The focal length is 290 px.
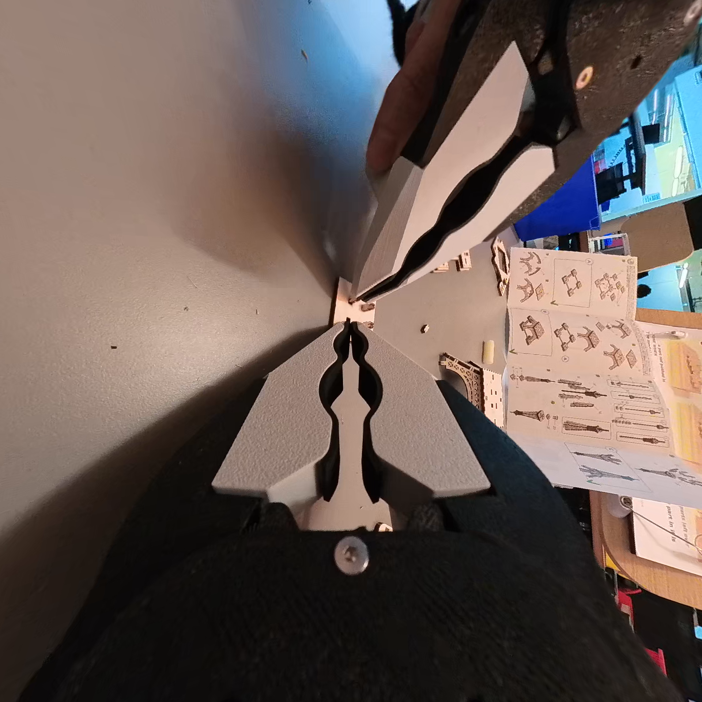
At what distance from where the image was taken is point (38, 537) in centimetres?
7.2

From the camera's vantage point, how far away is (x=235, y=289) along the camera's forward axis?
0.115 m

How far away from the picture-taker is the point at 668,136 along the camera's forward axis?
4557mm

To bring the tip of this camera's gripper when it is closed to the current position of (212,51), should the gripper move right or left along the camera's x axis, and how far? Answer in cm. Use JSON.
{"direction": "left", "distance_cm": 5.4}

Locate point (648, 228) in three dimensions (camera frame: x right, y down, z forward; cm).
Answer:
(154.5, -63.8, 153.2)

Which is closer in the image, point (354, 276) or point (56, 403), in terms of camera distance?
point (56, 403)

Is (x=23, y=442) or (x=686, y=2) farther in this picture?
(x=686, y=2)

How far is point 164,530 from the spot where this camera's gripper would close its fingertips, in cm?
11.4

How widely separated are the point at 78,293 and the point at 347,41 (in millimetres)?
211

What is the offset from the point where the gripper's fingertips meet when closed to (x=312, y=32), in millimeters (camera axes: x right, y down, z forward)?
(-21, -155, 4)

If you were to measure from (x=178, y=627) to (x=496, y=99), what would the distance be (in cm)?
15.5

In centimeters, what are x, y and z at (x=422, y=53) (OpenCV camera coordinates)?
(2.6, -10.8, 10.7)

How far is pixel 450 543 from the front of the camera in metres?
0.051

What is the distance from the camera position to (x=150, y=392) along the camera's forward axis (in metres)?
0.091

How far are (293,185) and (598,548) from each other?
4.564 feet

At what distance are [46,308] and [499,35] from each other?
14.7 cm

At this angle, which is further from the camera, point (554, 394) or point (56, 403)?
point (554, 394)

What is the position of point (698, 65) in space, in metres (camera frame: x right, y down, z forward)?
(5.146, -4.225, 4.366)

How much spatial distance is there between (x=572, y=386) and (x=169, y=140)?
1.420 feet

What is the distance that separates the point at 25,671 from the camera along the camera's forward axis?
6.9 cm

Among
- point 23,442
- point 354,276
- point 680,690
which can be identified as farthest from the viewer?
point 680,690

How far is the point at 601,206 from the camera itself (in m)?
3.921

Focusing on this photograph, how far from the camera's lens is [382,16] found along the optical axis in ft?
0.697

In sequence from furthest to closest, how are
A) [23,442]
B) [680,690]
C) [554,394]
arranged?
[680,690]
[554,394]
[23,442]

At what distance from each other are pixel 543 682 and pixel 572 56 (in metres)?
0.156

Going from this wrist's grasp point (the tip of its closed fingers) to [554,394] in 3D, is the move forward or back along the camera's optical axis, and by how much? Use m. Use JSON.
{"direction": "forward", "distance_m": 0.204}

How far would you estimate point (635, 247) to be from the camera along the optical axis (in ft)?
5.092
